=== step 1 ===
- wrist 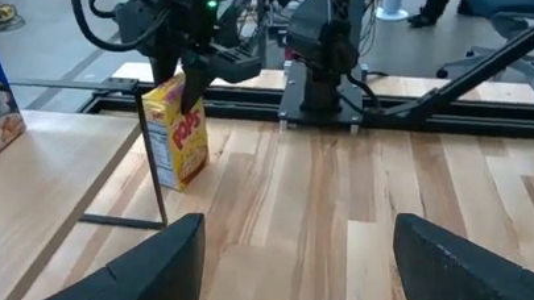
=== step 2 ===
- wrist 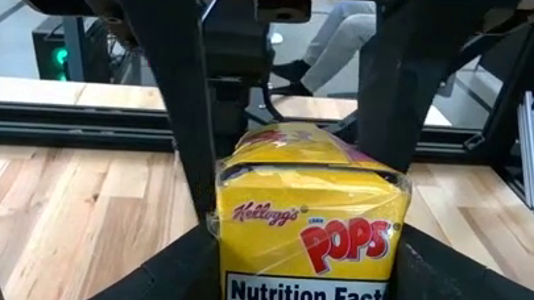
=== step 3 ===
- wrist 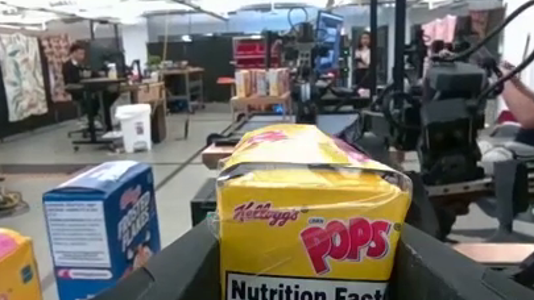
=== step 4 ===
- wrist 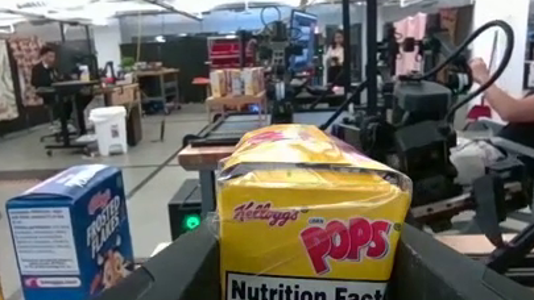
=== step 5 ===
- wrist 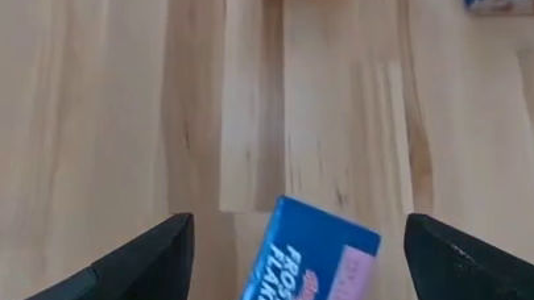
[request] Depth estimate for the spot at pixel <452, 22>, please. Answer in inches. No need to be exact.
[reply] About 13 inches
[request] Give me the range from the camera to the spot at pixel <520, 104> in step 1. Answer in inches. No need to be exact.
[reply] About 26 inches
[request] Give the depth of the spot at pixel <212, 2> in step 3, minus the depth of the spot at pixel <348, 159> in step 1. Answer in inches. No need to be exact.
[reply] 204 inches
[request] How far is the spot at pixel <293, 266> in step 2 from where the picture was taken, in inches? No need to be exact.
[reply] About 3 inches
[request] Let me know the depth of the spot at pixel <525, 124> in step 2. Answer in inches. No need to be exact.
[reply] About 21 inches
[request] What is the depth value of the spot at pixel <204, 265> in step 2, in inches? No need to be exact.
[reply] About 3 inches
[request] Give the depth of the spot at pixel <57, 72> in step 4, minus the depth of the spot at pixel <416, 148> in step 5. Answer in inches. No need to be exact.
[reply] 220 inches
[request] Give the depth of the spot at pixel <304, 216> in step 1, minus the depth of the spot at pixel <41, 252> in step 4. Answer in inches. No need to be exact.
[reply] 10 inches
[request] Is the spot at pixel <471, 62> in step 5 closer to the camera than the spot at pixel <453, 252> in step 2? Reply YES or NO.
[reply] NO
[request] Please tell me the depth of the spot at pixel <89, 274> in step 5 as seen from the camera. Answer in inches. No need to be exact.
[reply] About 3 inches
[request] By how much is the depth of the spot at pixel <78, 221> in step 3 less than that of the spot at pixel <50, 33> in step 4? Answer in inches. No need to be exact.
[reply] 221 inches
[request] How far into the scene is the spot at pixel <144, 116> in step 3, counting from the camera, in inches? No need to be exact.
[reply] About 233 inches
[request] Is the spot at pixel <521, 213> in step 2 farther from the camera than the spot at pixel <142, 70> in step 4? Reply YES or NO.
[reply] NO
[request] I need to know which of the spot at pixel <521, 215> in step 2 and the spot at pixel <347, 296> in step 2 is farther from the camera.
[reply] The spot at pixel <521, 215> in step 2
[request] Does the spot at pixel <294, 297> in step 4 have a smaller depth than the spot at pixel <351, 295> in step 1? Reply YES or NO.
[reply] YES
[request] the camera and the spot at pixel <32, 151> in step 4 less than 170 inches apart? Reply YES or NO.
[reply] NO
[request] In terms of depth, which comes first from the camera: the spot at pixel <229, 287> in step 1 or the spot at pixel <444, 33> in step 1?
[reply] The spot at pixel <229, 287> in step 1
